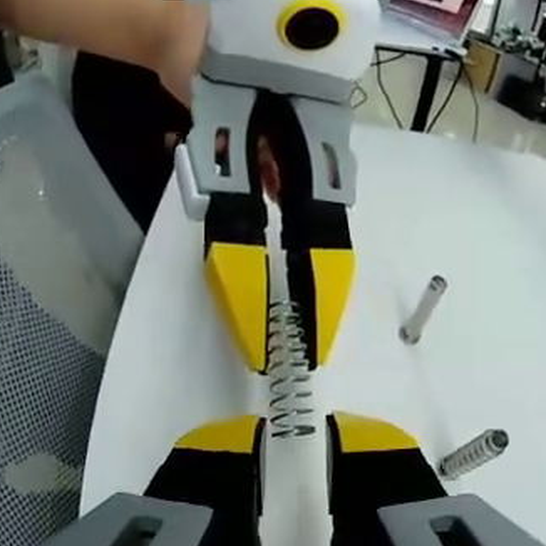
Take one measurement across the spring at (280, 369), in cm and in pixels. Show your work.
Physical size ~ 1.5 cm
Opposite edges: (266, 371), (306, 367)
Size in the image = sqrt((306 - 266)**2 + (371 - 367)**2) = 40 px
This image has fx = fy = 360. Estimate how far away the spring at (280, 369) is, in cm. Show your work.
Depth = focal length * physical size / size in the image = 360 * 1.5 / 40 = 13.5 cm
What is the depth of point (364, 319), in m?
0.252
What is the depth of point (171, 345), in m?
0.222
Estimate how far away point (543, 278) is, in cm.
30.1
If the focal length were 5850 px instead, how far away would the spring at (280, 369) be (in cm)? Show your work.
Depth = focal length * physical size / size in the image = 5850 * 1.5 / 40 = 219.4 cm
